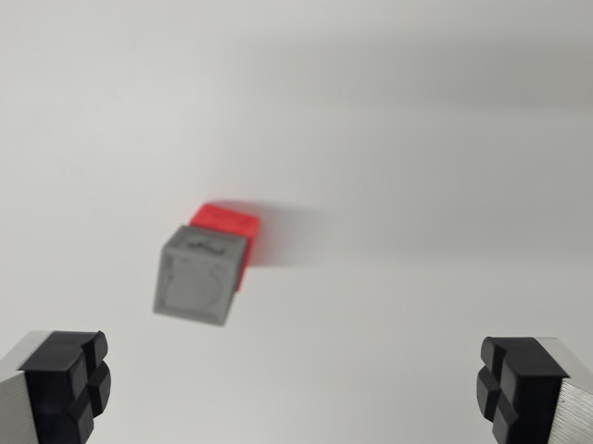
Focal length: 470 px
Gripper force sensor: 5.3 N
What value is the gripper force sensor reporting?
The gripper force sensor is reporting 5.3 N.
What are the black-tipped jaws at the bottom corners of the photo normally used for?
They are normally used to grip and hold objects so the robot can pick them up.
Compared to the grey cube located at (x=199, y=277), how much farther from the lens is the red cube located at (x=227, y=220)? In inches, please. Reply in plain English.
Just about 2.8 inches.
Which is further into the scene, the matte white worktop located at (x=417, y=139) or the surface at (x=173, y=388)? Reply in plain English.
The surface at (x=173, y=388) is the farther one.
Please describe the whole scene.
A grey block with faint raised markings sits close against a red block on a plain, pale surface. Soft shadows stretch across the surface to the right. The two black-tipped jaws of a gripper show at the bottom left and bottom right corners.
